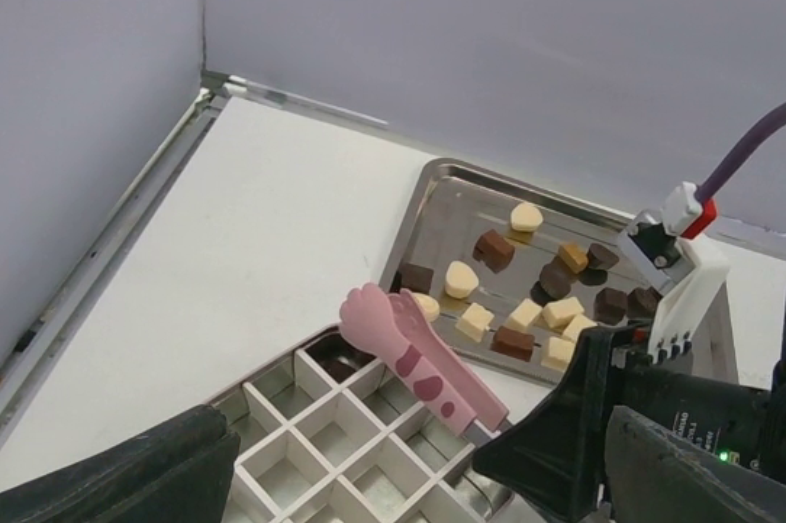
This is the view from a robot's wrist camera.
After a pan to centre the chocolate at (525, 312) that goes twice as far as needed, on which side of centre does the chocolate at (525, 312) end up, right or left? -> left
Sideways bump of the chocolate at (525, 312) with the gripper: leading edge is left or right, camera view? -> right
